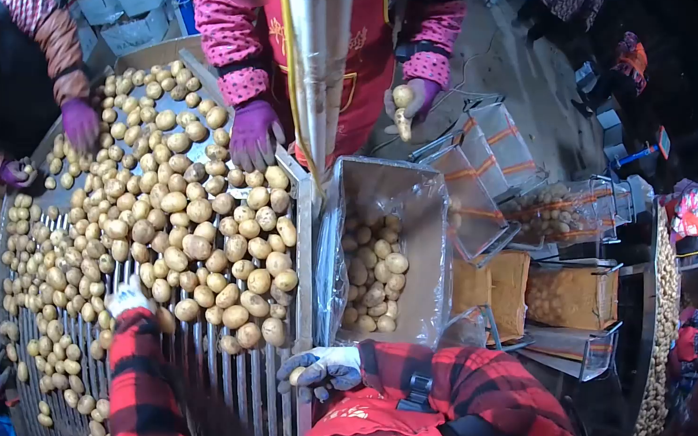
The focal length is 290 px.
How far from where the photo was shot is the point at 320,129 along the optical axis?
33.9 centimetres

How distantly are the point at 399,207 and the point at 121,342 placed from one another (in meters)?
0.675

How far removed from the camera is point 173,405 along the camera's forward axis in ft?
0.951

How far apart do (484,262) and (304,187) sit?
492 mm

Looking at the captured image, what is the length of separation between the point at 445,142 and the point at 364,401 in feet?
2.229

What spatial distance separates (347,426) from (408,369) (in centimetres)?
18.7

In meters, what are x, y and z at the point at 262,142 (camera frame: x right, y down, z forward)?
(-0.166, -0.151, 0.537)

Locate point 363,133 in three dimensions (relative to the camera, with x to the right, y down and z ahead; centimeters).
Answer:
(4.6, -25.4, 84.6)

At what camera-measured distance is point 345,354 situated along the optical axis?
0.439 meters

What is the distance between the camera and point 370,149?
59.01 inches

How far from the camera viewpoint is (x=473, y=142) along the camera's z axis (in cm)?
83.6

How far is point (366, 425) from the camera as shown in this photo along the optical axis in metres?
0.236

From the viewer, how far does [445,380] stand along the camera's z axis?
1.192ft

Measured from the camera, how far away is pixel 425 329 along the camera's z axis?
1.911 feet

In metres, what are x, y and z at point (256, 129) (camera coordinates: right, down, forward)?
(-0.177, -0.178, 0.527)

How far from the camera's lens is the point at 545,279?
1.212 metres

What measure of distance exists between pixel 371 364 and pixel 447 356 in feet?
0.414
